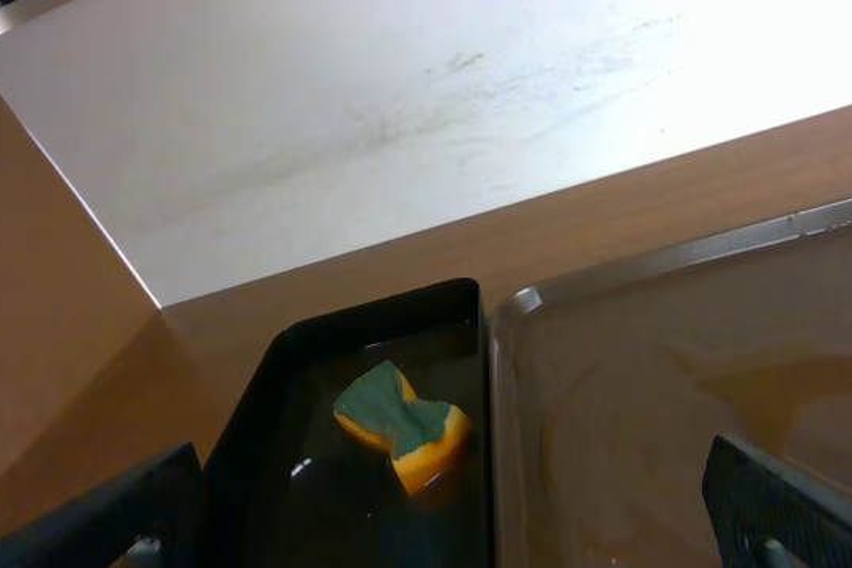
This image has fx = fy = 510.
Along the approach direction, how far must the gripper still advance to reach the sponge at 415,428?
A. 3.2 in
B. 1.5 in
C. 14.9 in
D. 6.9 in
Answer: D. 6.9 in
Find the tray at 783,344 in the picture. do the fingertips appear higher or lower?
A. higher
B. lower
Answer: B. lower
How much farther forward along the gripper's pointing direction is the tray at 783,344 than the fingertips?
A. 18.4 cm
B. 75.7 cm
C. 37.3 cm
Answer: A. 18.4 cm
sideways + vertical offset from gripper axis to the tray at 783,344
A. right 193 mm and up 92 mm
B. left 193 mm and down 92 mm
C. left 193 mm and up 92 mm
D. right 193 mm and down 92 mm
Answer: D. right 193 mm and down 92 mm
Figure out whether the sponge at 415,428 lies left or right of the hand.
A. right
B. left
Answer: B. left
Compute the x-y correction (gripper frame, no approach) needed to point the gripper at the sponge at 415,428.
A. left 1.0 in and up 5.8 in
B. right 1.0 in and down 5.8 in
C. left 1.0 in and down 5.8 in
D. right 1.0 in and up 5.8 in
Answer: C. left 1.0 in and down 5.8 in
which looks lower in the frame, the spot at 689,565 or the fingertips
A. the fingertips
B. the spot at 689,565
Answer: B. the spot at 689,565
